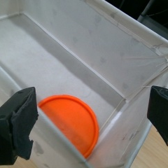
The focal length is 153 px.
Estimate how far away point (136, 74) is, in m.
0.366
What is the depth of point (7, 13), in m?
0.477
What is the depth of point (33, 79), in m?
0.381
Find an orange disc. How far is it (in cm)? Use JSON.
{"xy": [70, 122], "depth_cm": 32.3}
